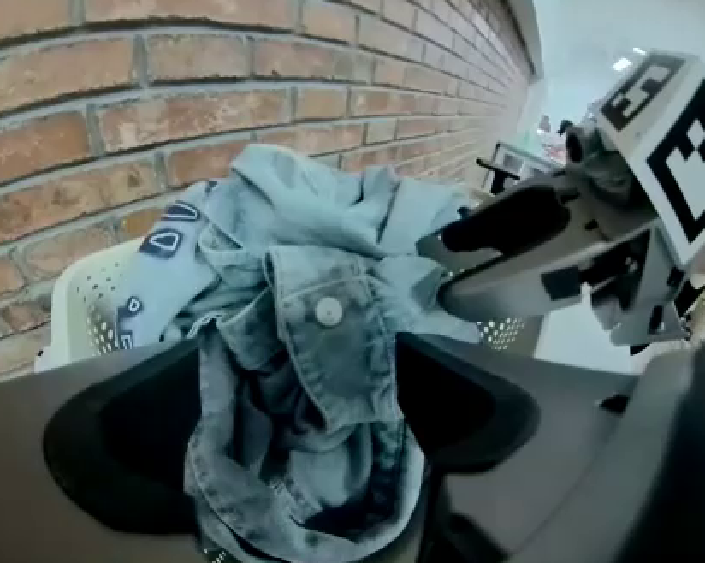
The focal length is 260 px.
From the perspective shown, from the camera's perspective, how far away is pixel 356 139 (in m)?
0.42

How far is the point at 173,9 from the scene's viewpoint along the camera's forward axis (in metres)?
0.11

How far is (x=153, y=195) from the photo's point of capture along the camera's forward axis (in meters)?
0.21

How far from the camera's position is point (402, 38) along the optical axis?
350 mm

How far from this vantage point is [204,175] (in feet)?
0.81

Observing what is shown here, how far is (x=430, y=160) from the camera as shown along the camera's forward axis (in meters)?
0.76

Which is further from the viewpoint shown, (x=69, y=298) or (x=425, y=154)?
(x=425, y=154)

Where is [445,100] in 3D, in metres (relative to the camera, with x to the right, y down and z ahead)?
(0.293, -0.500, 0.622)

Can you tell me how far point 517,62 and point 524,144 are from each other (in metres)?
0.64

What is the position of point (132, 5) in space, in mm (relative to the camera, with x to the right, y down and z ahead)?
(-171, -217, 82)

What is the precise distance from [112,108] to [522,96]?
2919 mm

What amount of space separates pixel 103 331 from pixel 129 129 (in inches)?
7.18

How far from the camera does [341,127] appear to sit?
37.4cm

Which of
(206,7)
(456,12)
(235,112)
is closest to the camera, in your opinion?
(206,7)

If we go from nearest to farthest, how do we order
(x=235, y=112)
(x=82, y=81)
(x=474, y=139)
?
(x=82, y=81), (x=235, y=112), (x=474, y=139)

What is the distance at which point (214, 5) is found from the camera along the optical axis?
0.13 meters

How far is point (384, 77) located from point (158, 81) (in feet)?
1.26

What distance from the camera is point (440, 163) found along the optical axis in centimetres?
84.8

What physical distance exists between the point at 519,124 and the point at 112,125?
10.734 ft

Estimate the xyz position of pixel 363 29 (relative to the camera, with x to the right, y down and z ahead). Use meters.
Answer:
(0.036, -0.372, 0.278)

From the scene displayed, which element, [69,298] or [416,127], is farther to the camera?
[416,127]

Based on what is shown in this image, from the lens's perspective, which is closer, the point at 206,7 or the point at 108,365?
the point at 108,365

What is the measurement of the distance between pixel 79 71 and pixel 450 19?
29.32 inches
